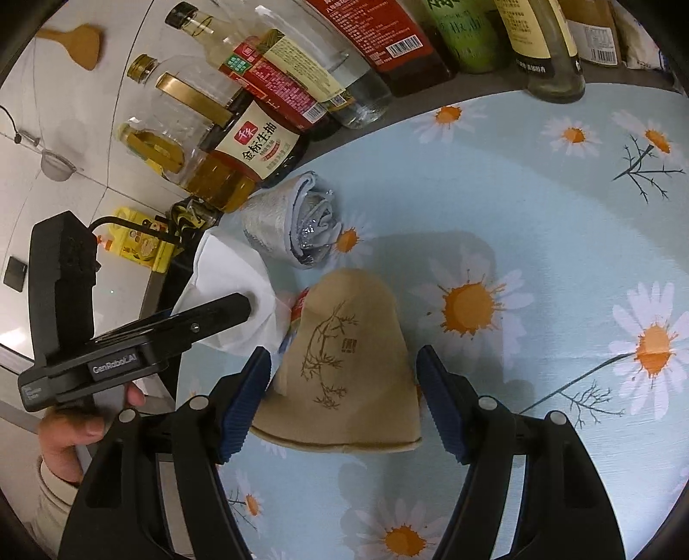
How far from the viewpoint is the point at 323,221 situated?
186mm

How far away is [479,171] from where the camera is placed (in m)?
0.14

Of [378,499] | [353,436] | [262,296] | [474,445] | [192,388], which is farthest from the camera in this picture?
[192,388]

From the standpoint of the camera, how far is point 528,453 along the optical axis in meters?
0.05

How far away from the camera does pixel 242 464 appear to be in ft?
0.64

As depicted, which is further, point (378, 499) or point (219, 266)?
point (219, 266)

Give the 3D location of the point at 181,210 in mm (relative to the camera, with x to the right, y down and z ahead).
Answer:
(-372, -177, 516)

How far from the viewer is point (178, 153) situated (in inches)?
11.20

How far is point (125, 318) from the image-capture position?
623mm

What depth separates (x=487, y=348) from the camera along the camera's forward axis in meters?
0.11

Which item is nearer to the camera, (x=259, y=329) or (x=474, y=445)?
(x=474, y=445)

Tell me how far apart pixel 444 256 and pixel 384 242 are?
0.04 metres

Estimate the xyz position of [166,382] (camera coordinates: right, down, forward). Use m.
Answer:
(-0.336, 0.185, 0.403)

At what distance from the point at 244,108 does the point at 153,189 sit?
1.740 feet

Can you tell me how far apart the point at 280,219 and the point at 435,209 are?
0.10m

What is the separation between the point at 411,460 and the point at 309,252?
0.471 ft

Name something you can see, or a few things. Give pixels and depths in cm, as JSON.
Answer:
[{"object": "brown napkin", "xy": [349, 366], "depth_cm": 10.1}, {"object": "table", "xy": [538, 242], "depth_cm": 10.5}]

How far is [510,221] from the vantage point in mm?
119
